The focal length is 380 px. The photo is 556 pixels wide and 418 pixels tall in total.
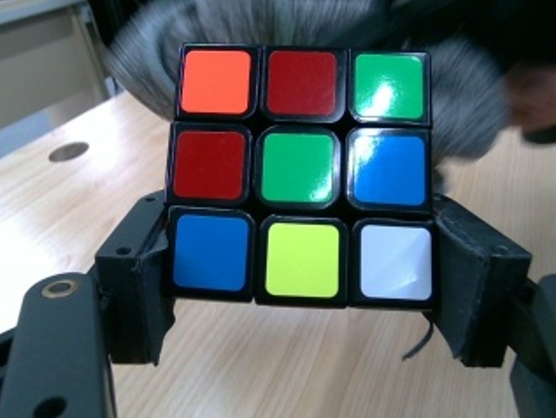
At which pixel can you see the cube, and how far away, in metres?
(304, 172), 0.088 metres

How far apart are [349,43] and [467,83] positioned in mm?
44

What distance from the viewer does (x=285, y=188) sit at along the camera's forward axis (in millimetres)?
87

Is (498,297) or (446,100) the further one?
(446,100)

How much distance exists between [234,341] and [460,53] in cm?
18.1

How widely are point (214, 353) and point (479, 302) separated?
17.4 cm

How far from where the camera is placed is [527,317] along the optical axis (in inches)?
2.80

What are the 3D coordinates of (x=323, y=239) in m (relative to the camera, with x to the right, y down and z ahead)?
(0.010, 0.007, 0.085)

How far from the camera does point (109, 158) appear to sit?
424mm

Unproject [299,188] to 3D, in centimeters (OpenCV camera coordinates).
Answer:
(0.5, -0.5, 8.7)

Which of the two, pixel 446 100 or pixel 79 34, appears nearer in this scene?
pixel 446 100

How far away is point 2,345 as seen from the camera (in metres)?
0.064

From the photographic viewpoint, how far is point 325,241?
85mm

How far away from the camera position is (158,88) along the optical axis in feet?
0.442

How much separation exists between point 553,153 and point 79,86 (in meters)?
1.849

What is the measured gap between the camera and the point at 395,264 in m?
0.086

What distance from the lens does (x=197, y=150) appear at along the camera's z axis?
0.088 metres

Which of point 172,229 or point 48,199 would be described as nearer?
point 172,229
